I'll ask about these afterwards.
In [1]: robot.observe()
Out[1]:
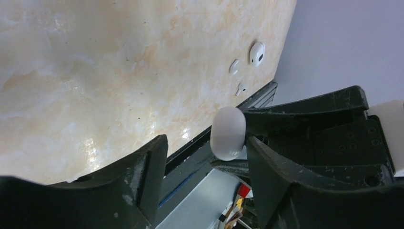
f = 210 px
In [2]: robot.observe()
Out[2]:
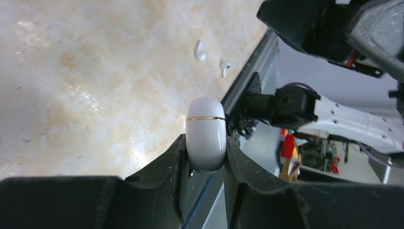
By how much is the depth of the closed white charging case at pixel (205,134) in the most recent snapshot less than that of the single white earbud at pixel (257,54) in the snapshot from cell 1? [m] 0.338 m.
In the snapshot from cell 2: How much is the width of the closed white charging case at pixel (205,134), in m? 0.022 m.
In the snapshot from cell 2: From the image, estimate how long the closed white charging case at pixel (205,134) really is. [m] 0.041 m.
